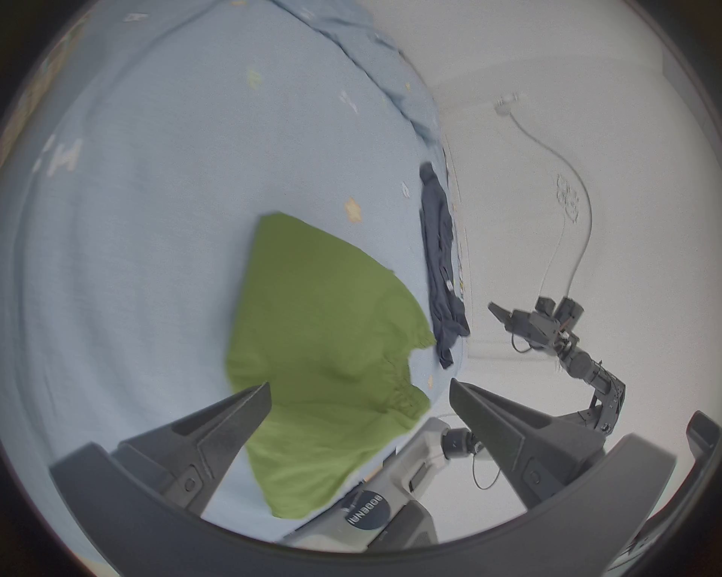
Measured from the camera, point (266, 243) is 16 cm away.
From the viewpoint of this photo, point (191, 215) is 12 cm away.
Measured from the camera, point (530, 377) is 61 cm away.
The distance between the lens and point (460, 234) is 86 cm.
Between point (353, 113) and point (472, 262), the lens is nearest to point (353, 113).
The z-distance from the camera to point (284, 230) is 16 cm.
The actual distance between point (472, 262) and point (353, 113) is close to 78 cm.
